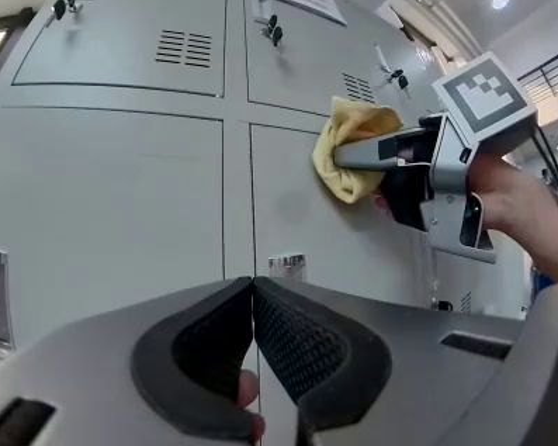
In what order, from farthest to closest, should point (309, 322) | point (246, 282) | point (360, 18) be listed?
point (360, 18) → point (246, 282) → point (309, 322)

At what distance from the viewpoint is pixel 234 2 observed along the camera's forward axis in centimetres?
22.0

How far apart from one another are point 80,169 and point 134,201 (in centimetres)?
6.1

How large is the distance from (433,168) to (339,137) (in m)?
0.102

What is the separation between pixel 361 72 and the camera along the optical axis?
33.0cm

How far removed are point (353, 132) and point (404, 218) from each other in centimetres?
11.0

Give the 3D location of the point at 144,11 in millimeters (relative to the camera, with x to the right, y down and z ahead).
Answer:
(-176, -276, 158)

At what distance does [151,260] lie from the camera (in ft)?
0.545

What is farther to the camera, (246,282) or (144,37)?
(144,37)

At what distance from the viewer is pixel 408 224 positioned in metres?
0.228

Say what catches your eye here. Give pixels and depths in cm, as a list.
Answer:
- bunched yellow cloth [329, 159]: 23.2 cm

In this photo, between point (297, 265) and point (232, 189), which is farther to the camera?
point (297, 265)

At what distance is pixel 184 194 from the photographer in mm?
182

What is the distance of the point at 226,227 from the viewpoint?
199mm

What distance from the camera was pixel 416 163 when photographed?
16.7 cm

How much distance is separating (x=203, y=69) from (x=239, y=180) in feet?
0.473

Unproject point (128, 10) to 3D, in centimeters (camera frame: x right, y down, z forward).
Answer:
(-19.6, -27.6, 14.8)

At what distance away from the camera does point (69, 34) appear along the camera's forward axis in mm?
115
